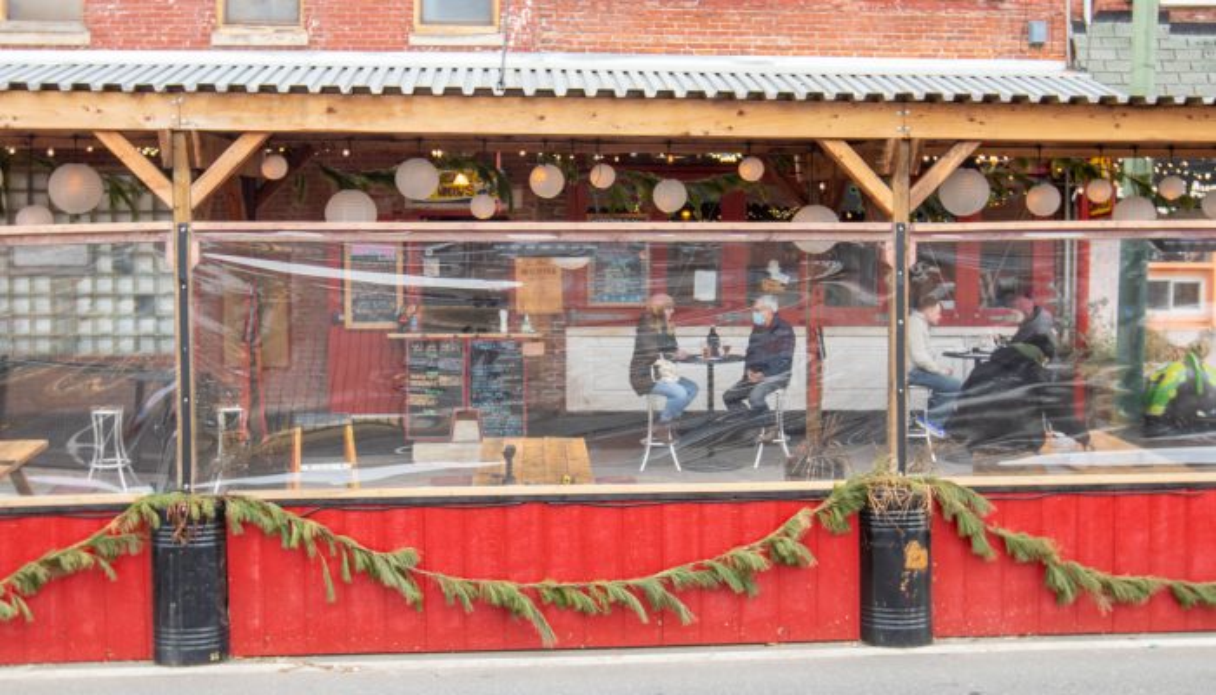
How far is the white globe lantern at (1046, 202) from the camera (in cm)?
1026.6
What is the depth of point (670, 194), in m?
10.16
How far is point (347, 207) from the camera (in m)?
9.41
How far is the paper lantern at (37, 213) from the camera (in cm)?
1011.7
